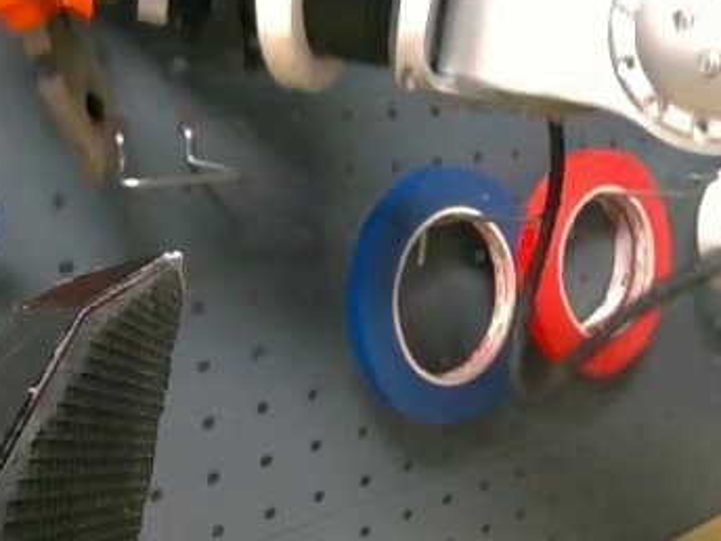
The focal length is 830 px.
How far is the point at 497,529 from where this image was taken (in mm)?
454

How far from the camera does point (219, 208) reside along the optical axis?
0.332 metres

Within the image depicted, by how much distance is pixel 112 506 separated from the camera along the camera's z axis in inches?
3.22

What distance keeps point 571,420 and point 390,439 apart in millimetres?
124

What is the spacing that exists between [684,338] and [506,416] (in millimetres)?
148

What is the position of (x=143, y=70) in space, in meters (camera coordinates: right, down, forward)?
(-0.081, -0.075, 0.305)

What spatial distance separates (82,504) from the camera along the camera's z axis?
0.075 meters

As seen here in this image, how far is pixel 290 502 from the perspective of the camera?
381 mm

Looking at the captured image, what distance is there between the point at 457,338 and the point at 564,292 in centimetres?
6.7

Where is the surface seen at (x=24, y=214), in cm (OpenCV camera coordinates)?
(-11.9, -2.0, 29.3)

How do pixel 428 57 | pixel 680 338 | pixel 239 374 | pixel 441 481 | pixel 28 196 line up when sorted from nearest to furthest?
pixel 428 57, pixel 28 196, pixel 239 374, pixel 441 481, pixel 680 338

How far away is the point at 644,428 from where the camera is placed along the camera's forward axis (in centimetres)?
50.7

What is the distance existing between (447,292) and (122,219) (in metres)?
0.155

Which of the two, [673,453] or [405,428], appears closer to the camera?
[405,428]

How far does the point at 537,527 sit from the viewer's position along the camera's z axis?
0.471m

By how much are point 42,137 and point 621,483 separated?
15.17 inches

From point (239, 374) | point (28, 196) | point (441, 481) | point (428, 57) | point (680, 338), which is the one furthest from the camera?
point (680, 338)

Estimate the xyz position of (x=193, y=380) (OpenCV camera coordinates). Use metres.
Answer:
(-0.068, 0.045, 0.344)

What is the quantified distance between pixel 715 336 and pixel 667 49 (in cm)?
38.8

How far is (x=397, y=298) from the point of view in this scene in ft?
1.225

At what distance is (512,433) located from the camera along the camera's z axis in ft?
1.470

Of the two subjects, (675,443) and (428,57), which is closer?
(428,57)

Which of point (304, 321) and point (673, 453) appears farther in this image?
point (673, 453)
